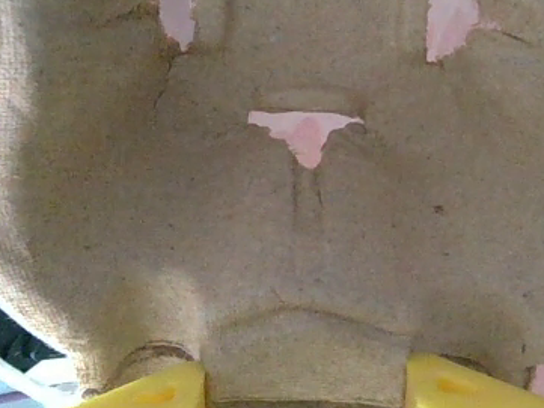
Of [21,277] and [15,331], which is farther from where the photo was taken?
[15,331]

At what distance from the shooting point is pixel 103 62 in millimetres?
88

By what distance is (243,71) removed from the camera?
0.357 feet

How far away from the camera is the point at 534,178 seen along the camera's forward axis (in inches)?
3.65

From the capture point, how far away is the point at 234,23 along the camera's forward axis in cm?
10.5

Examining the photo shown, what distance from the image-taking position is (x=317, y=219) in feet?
0.320

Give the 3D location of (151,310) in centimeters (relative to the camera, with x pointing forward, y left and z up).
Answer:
(9.7, 1.9, -1.7)

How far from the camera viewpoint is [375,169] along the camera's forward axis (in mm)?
105

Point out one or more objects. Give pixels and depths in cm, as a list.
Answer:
- pulp cup carrier (312, 106): 11.1 cm

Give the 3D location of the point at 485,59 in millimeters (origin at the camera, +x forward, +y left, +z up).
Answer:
(95, -36, 24)

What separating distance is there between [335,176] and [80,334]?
4.8 cm

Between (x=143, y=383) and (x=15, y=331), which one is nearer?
(x=143, y=383)

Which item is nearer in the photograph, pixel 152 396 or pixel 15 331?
pixel 152 396

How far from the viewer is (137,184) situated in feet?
0.329

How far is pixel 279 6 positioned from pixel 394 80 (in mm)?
25

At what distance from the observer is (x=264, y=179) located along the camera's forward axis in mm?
103

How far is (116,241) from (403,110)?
2.17 inches

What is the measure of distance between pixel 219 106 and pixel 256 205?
0.023 metres
